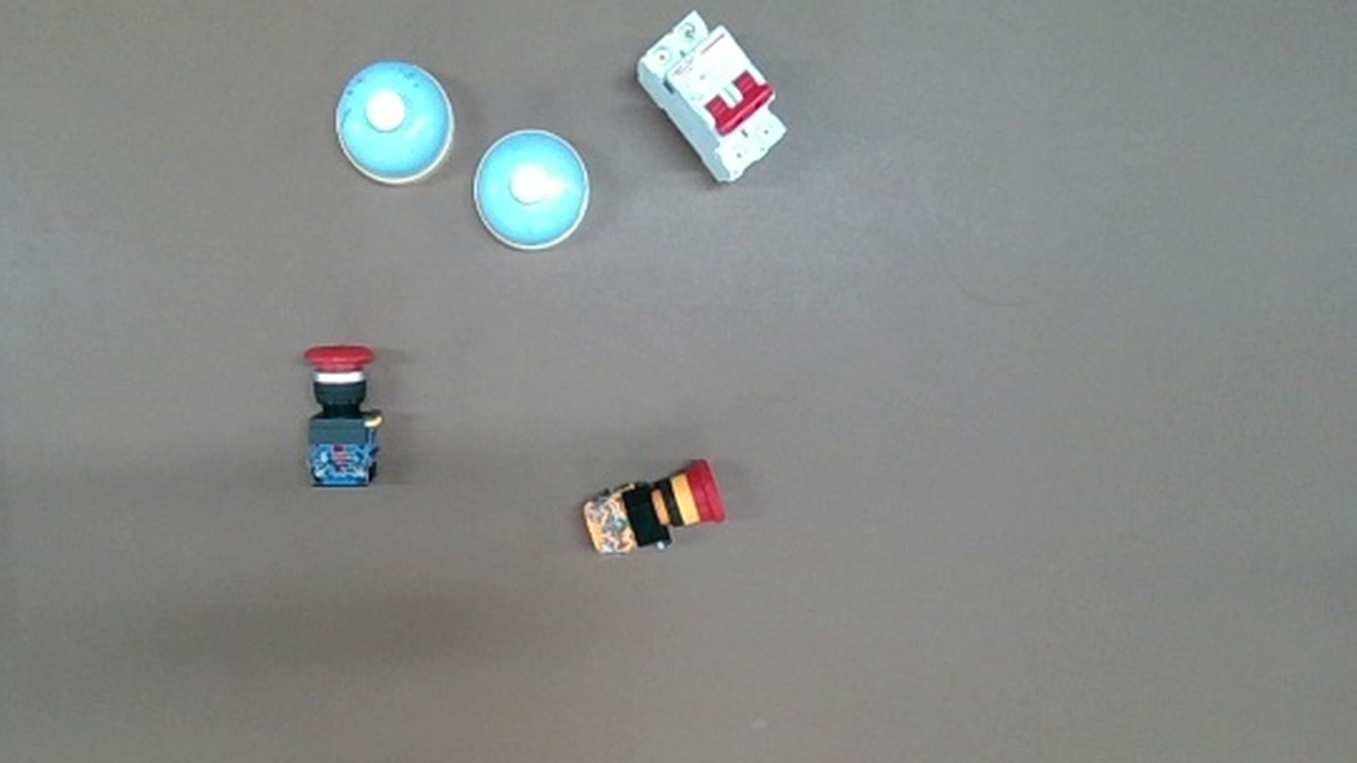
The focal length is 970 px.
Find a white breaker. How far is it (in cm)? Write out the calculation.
Pixel: (696, 71)
Endpoints: (667, 36), (763, 155)
Size in pixels = √((763 − 667)² + (155 − 36)²) = 153 px
Real size ≈ 7.7 cm
Depth = focal length × real size / size in pixels = 970 × 7.7 / 153 = 48.8 cm
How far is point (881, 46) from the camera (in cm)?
52.8
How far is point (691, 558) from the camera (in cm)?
58.4
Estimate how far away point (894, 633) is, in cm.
59.1
